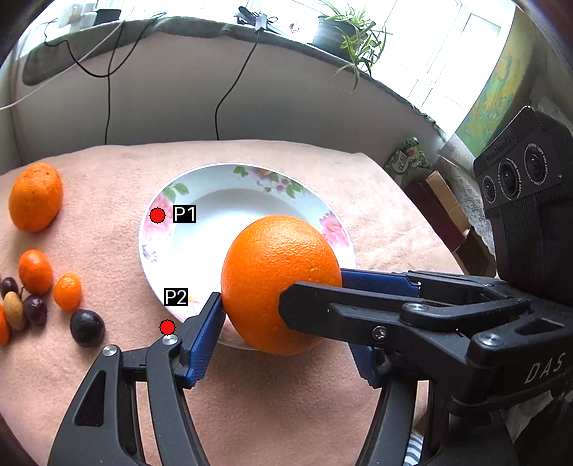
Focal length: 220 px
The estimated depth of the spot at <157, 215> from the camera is six inches.
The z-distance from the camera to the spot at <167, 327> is five inches.
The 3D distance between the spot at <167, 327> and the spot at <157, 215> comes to three inches.
